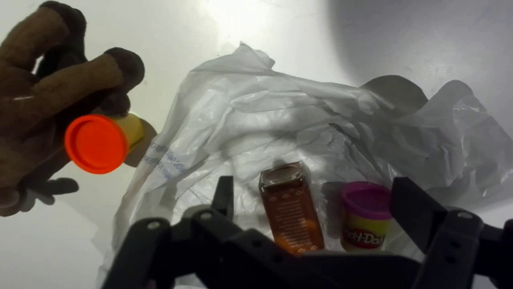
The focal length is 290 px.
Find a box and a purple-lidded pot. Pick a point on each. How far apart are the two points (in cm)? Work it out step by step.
Box: at (291, 210), depth ≈ 25.6 cm
Purple-lidded pot: at (365, 218), depth ≈ 24.9 cm
Offset in the image plane ≈ 6.1 cm
Depth offset = 25.6 − 24.9 = 0.7 cm
Distance = √(offset in the image plane² + depth offset²) = √(6.1² + 0.7²) = 6.1 cm
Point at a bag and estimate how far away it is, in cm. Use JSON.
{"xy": [281, 100], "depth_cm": 25.4}
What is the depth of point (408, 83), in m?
0.260
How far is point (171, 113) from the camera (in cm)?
24.5
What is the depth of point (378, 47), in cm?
25.4
